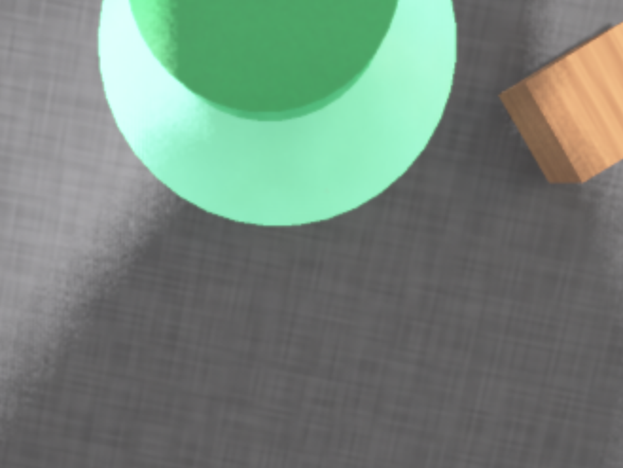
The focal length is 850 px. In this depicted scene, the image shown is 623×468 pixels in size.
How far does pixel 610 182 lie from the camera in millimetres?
258

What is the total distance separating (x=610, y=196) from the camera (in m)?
0.258

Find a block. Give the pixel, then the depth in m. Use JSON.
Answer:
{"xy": [591, 107], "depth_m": 0.226}

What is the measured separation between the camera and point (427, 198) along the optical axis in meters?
0.258

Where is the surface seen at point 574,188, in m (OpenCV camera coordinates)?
(0.080, -0.014, 0.258)

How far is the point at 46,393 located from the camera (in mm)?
260

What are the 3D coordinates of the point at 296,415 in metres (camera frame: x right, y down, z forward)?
(-0.005, 0.057, 0.261)

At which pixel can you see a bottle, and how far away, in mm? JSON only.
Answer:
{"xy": [275, 31], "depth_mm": 94}

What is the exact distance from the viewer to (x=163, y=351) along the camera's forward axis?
0.259 meters

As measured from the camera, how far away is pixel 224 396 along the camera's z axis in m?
0.260

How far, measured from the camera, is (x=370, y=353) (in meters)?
0.260

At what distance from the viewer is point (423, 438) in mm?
262
